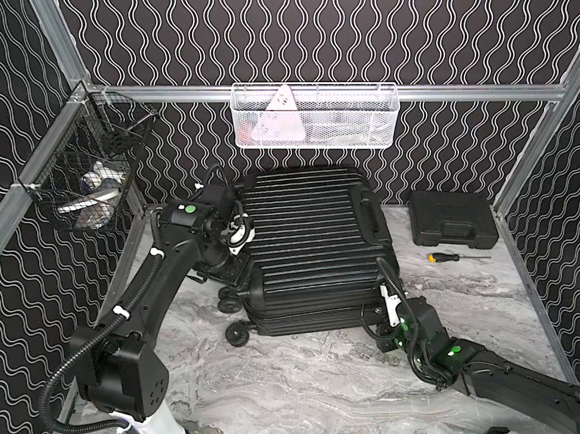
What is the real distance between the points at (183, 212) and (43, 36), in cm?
60.5
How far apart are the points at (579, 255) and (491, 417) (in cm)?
44.1
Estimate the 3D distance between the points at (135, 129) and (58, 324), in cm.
49.4
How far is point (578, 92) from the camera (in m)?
0.929
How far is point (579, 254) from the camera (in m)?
0.907
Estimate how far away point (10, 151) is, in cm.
71.9
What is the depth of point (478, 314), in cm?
98.8
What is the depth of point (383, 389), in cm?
86.9
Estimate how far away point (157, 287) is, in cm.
49.4
